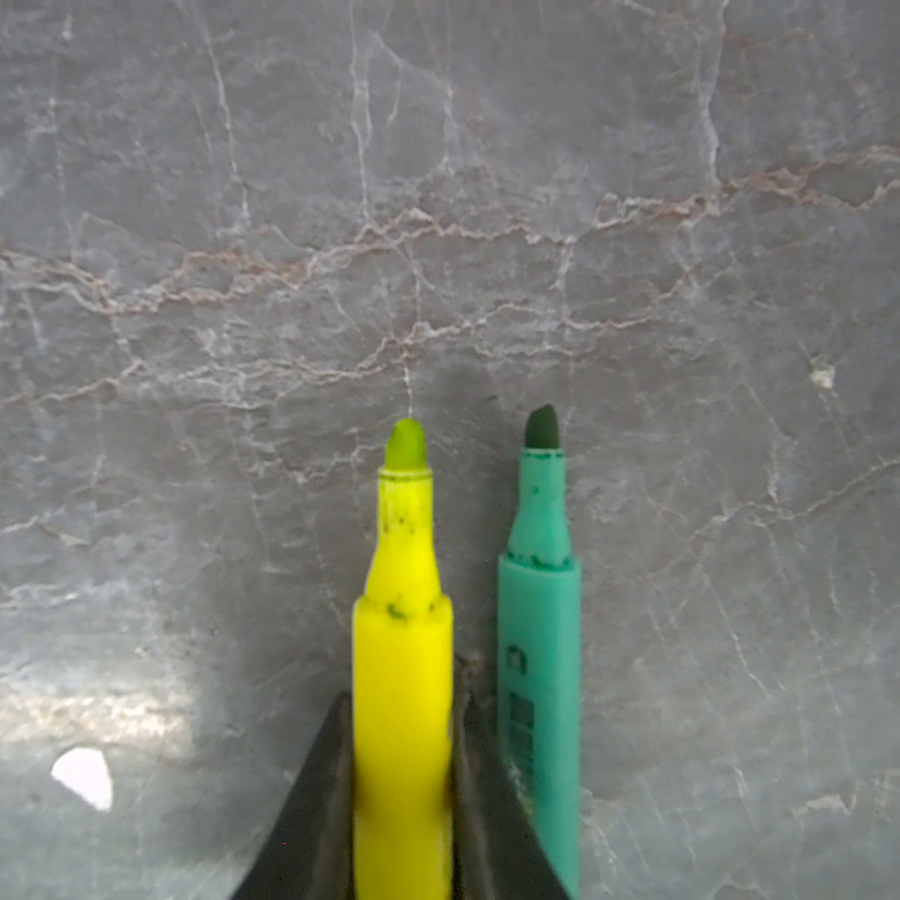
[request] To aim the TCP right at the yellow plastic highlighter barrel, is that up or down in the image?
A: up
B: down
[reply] A
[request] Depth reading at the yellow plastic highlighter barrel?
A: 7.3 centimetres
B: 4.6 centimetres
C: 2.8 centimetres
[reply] A
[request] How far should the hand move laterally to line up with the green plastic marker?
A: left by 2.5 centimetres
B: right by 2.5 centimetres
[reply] B
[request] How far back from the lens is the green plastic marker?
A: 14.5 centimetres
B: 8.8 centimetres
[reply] B
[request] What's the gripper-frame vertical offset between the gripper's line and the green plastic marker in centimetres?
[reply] up by 2.0 centimetres
